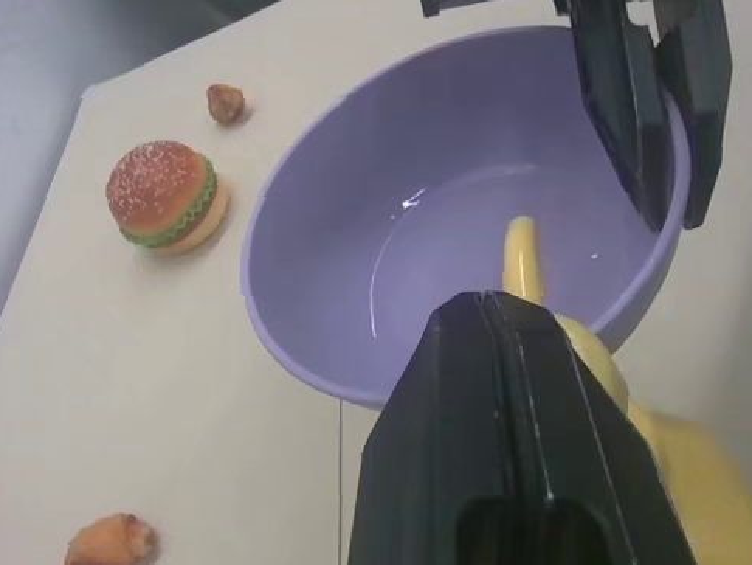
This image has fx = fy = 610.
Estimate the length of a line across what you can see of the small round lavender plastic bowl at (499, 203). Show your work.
Physical span: about 12.8 cm
Edge pixels: (242, 266), (689, 157)
Span in the image = sqrt((689 - 242)^2 + (266 - 157)^2) = 460 px
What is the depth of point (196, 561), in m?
0.33
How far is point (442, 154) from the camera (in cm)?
22.3
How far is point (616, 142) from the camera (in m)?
0.15
